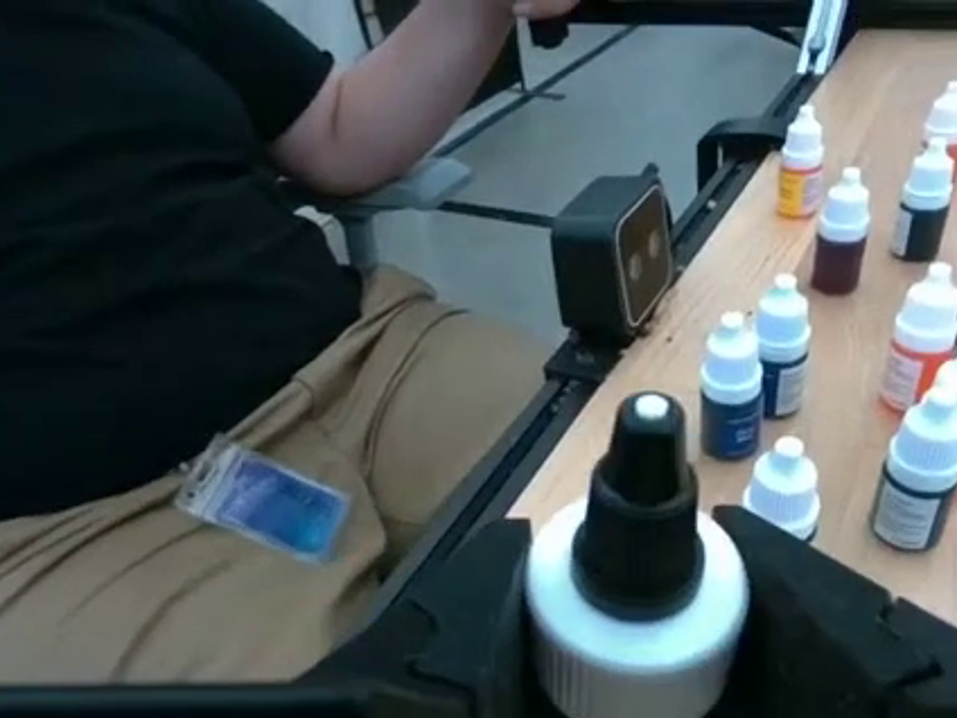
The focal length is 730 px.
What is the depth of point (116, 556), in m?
0.489
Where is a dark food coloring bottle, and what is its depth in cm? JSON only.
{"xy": [922, 217], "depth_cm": 29.4}
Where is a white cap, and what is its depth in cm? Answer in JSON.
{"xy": [782, 495], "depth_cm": 16.9}
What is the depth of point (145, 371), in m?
0.518
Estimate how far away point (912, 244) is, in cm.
30.2
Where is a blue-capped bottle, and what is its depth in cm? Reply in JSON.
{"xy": [732, 373], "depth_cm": 21.1}
